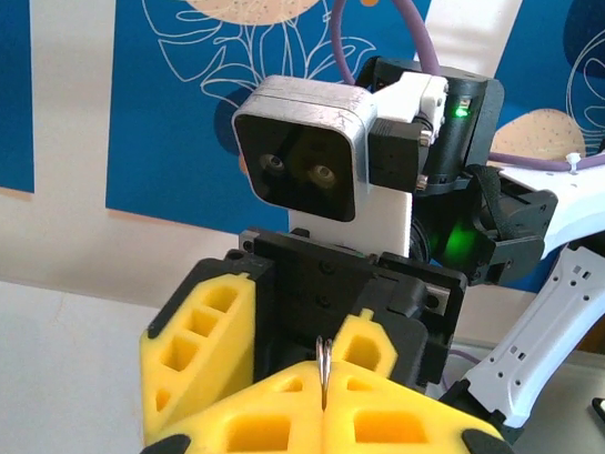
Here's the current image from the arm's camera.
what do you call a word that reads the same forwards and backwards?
it's called a palindrome.
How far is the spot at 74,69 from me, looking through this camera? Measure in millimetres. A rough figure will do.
626 mm.
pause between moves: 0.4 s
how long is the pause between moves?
the pause between moves is 0.4 s.
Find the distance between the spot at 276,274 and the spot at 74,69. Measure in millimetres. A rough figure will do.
600 mm.
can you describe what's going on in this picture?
another robot arm with white and black parts faces the camera, carrying a silver camera module and yellow fingers. more yellow fingers poke in from the bottom edge. behind it all is a pale wall with blue panels that have white line drawings on them.
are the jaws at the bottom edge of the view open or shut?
they look closed, with the two tips meeting in the middle.
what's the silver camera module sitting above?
it's above the black gripper body that holds the yellow fingers.
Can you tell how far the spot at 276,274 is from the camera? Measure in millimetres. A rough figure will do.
176 mm.
